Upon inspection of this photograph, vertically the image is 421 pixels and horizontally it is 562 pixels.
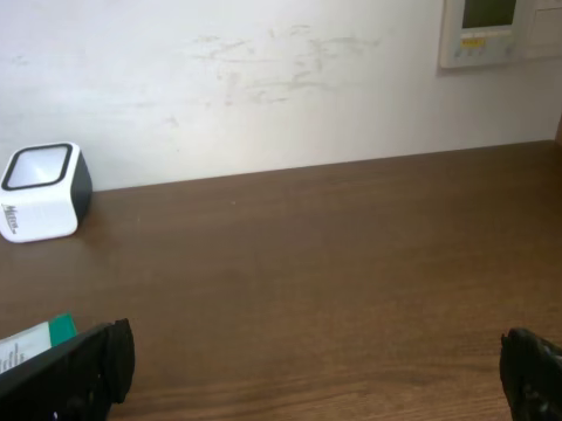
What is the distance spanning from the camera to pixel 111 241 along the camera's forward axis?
484 millimetres

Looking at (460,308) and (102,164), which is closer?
(460,308)

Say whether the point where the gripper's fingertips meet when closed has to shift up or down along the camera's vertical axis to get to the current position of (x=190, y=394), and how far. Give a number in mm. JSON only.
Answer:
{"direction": "down", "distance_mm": 100}

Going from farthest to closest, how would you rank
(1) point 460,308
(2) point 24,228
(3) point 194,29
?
(3) point 194,29, (2) point 24,228, (1) point 460,308

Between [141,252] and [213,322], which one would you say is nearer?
[213,322]

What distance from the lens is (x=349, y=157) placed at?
2.077ft

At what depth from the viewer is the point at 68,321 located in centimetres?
34.4

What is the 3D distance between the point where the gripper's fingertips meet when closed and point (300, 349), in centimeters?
22.6

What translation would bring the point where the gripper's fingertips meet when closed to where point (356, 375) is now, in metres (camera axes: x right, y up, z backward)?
(0.050, -0.089, -0.184)

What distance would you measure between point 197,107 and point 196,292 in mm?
305

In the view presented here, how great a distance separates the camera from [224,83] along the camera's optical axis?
1.834 ft

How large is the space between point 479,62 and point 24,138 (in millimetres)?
697

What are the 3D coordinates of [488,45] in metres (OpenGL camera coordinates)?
(0.323, 0.257, -0.563)

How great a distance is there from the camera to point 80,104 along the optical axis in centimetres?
55.7

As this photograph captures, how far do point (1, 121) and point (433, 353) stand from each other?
62.8cm

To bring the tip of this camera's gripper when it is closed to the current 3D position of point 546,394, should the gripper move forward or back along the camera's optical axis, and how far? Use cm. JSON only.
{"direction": "back", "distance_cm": 2.2}

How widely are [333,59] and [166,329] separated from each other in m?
0.430

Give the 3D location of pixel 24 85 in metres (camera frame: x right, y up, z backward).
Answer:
(-0.350, 0.171, -0.540)

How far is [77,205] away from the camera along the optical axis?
51.4 cm

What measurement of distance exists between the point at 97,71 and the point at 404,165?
0.475 m

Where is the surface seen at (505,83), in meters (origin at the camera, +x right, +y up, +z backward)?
(0.370, 0.209, -0.596)

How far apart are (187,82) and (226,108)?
0.211 feet

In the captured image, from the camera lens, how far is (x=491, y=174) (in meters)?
0.554

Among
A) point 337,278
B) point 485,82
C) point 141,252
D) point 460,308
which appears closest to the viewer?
point 460,308

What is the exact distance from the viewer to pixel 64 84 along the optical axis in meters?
0.543

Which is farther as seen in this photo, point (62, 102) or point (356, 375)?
point (62, 102)

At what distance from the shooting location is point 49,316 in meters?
0.373
